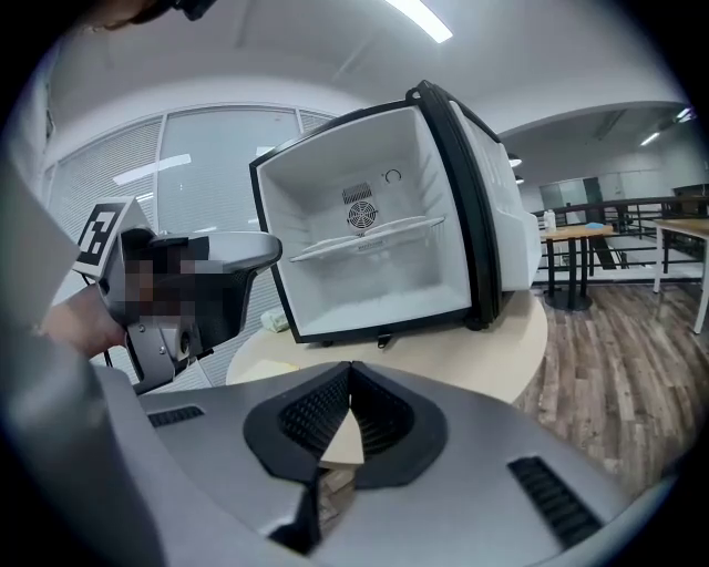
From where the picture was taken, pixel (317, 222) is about 53.0 centimetres away.
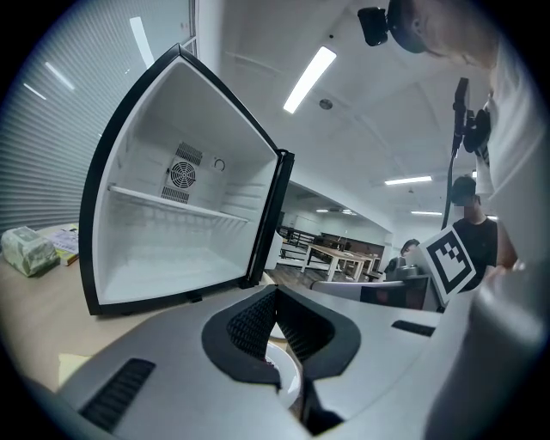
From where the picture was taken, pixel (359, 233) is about 468.9 centimetres away.
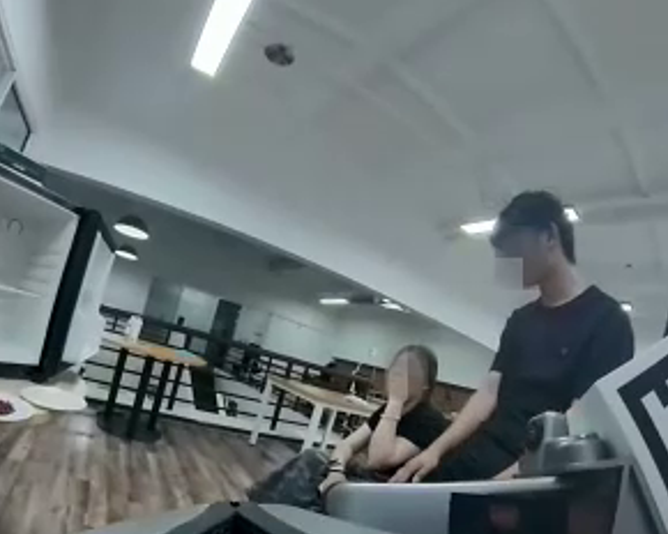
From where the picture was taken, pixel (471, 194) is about 455.9 centimetres away.
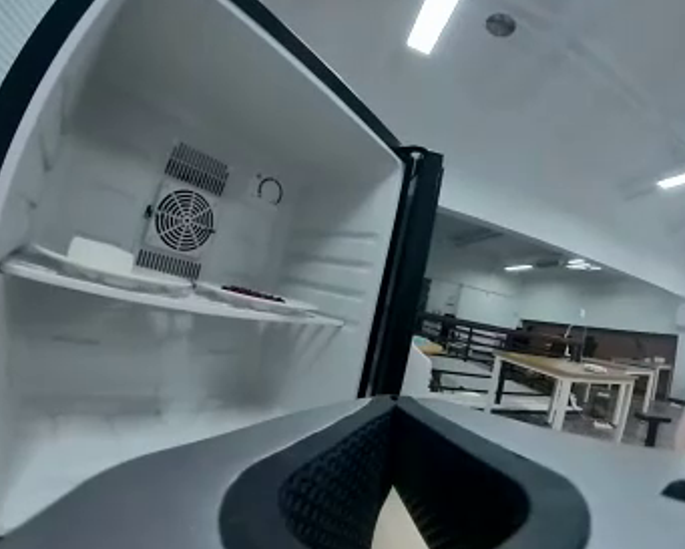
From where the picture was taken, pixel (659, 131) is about 216.0 centimetres away.
